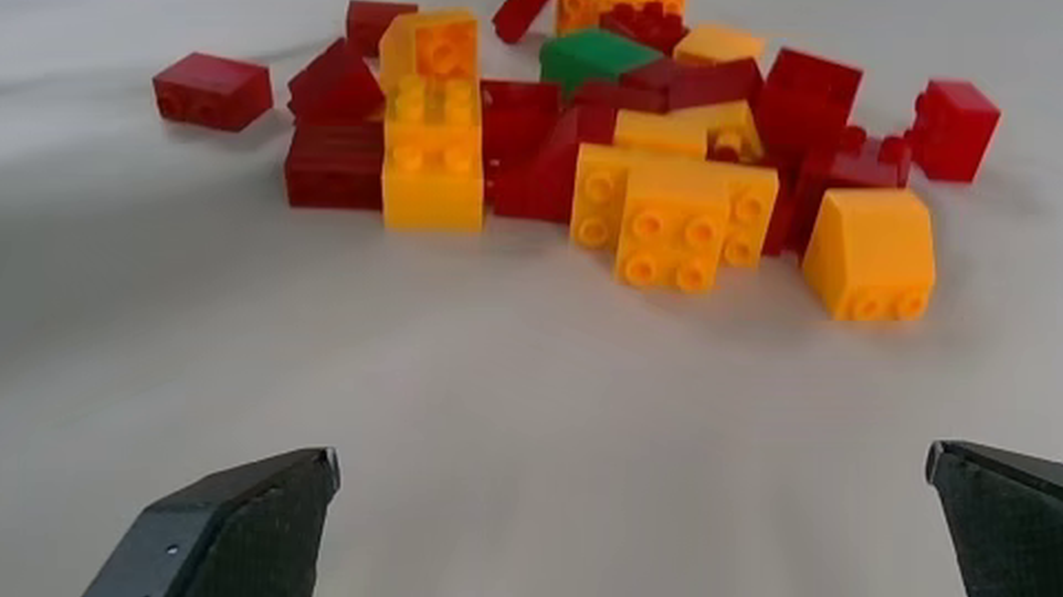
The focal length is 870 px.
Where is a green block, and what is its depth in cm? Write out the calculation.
Location: (600, 58)
Opposite edges: (539, 75), (630, 42)
Size in the image = √((630 - 539)² + (75 - 42)²) = 97 px
Actual size ≈ 3.8 cm
Distance from the camera = focal length · actual size / size in the image = 870 · 3.8 / 97 = 34.1 cm
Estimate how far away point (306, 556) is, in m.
0.092
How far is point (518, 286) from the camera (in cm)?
25.9
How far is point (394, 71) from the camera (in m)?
0.318
